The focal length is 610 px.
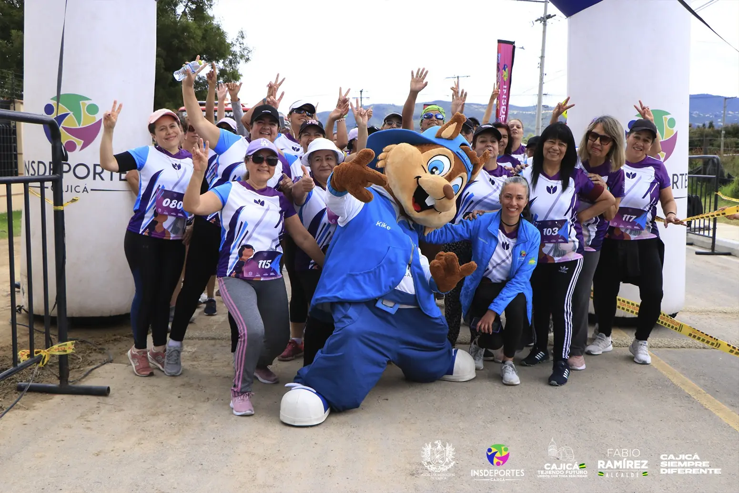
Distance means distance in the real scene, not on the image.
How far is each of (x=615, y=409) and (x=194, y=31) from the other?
671 inches

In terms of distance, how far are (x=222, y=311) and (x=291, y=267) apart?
183 centimetres

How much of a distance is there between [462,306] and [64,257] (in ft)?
9.04

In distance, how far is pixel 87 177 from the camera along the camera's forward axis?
510cm

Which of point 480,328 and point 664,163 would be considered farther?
point 664,163

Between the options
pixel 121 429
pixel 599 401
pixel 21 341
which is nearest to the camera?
pixel 121 429

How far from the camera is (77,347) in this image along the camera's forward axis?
4.93 meters

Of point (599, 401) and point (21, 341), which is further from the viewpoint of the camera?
point (21, 341)

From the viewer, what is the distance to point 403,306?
3945 mm

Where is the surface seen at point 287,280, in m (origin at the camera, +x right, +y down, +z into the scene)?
(-1.12, 0.47, 8.38)

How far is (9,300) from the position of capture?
617cm

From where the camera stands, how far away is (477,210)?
191 inches

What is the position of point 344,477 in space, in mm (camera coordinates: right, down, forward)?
(-122, 1134, 3020)

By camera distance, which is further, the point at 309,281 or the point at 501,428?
the point at 309,281

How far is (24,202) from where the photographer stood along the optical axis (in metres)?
4.20

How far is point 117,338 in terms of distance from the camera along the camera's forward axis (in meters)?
5.19

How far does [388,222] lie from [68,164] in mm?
2902

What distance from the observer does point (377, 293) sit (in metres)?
3.77

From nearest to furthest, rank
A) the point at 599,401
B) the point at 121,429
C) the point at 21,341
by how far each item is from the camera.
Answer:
the point at 121,429 < the point at 599,401 < the point at 21,341

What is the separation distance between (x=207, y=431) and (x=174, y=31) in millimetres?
16604

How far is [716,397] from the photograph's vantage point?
167 inches

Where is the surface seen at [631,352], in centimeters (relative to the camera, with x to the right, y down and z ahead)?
(214, 87, 500)

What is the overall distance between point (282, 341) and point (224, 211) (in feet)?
3.05
